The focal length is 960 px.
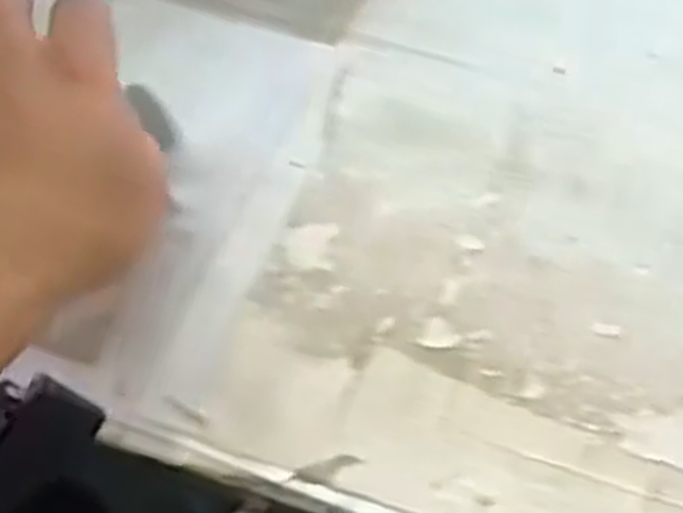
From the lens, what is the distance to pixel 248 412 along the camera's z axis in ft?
1.346

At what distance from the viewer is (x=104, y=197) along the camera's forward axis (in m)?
0.365

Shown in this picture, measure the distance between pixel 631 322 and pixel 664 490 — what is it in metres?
0.082

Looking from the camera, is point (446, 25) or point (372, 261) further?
point (446, 25)

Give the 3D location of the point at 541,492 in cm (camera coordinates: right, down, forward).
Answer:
(8.1, 9.6, 38.2)

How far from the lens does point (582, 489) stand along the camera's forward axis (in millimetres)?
380

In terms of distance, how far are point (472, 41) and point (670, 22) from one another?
0.371 ft

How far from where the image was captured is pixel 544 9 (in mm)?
538

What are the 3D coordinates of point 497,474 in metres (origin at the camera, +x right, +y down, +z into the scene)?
(0.064, 0.090, 0.389)

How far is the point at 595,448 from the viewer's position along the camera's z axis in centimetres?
39.0

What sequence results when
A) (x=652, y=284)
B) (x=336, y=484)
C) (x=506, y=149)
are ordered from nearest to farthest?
(x=336, y=484)
(x=652, y=284)
(x=506, y=149)

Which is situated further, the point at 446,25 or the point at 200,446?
the point at 446,25

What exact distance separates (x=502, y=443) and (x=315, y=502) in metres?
0.081

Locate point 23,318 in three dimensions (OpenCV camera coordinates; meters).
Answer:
(-0.107, 0.022, 0.343)

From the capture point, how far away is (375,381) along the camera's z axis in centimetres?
41.9

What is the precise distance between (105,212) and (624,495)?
0.229 metres

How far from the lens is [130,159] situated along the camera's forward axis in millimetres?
380

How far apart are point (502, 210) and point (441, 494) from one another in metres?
0.144

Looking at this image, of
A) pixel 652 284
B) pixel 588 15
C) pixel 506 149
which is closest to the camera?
pixel 652 284

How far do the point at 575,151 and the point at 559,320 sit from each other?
10.1 centimetres

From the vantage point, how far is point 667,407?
0.399 meters

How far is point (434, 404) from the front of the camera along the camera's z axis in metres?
0.411

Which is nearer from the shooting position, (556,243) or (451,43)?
(556,243)
